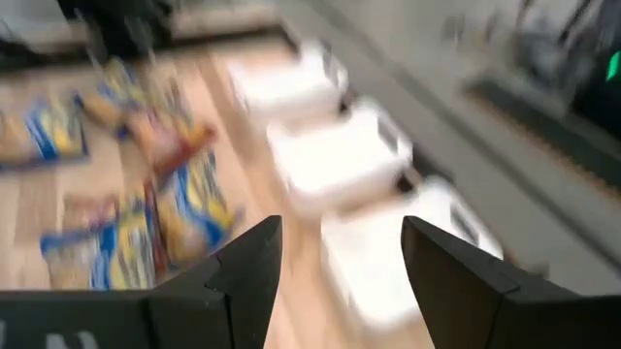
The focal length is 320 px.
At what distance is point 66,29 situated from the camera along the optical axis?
65.1 centimetres

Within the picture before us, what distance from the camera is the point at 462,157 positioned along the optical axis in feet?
5.80

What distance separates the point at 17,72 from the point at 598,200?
2404 mm

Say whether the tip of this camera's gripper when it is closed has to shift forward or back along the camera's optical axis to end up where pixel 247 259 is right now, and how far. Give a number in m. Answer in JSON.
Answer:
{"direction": "back", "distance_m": 0.038}

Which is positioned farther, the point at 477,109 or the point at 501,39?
the point at 501,39

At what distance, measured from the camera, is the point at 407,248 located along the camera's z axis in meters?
0.10

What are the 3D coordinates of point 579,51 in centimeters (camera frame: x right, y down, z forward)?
(215.1, -100.9, 249.1)

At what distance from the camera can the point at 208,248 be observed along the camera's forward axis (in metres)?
0.40

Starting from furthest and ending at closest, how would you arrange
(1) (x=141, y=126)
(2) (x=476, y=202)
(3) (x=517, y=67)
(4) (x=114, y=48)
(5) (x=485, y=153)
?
1. (3) (x=517, y=67)
2. (5) (x=485, y=153)
3. (2) (x=476, y=202)
4. (4) (x=114, y=48)
5. (1) (x=141, y=126)

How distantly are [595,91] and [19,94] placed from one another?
297.8 centimetres

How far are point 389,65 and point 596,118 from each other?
1.48m

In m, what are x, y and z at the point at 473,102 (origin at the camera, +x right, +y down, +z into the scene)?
(1.088, -0.504, 2.108)

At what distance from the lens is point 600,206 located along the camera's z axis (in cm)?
165.8

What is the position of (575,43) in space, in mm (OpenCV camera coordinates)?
(2183, -1112, 2566)

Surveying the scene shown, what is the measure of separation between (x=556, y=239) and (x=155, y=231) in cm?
178.6

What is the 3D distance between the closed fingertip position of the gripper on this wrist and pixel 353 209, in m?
0.38

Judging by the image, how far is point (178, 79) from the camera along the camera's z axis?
621 millimetres

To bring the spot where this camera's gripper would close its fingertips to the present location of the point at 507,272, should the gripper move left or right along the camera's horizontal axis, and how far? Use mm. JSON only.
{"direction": "right", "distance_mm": 30}

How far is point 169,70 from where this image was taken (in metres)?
0.64

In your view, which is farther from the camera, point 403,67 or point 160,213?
point 403,67

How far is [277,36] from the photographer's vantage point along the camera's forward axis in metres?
0.76

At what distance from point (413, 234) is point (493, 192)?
5.905 ft

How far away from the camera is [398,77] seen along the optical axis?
2176 mm

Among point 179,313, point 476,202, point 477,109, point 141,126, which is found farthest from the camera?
point 477,109

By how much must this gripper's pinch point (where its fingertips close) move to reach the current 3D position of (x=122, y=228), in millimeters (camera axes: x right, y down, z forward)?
(-228, 41, 241)

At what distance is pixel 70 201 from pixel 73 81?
30.9 centimetres
